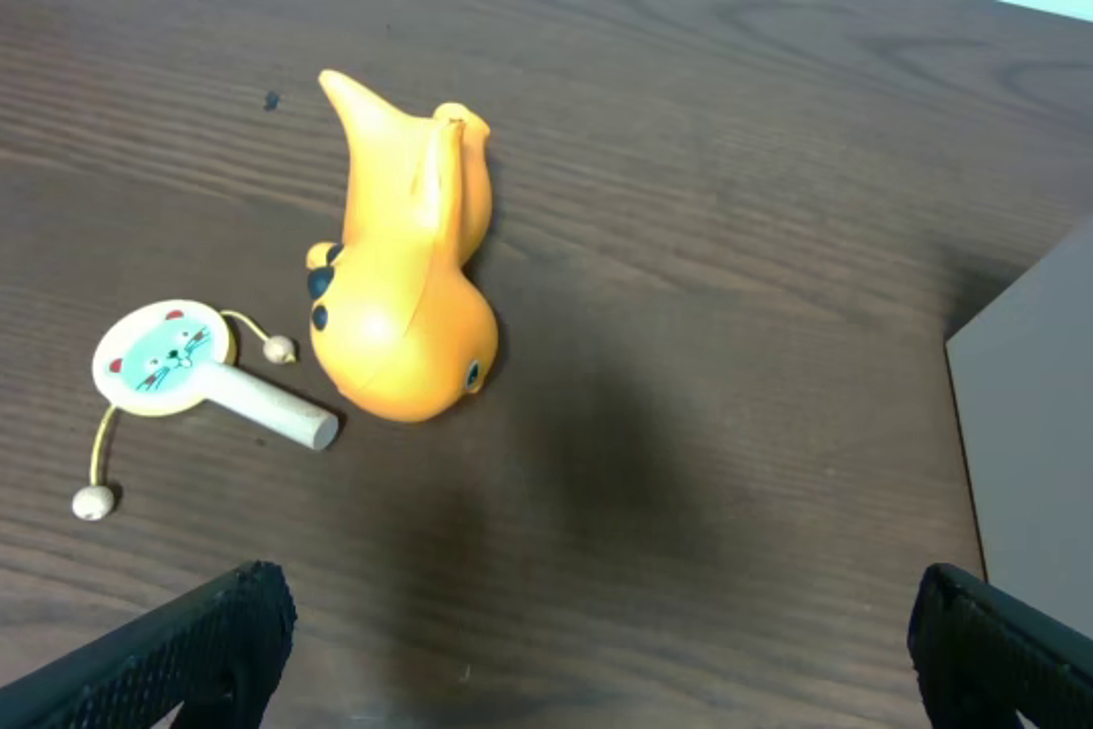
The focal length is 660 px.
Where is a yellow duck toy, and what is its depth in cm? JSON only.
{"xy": [405, 322], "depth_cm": 22.0}
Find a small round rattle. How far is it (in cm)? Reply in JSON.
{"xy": [166, 353], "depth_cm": 26.0}
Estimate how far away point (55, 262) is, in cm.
28.1
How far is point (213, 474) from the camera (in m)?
0.247
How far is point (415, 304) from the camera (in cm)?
22.4
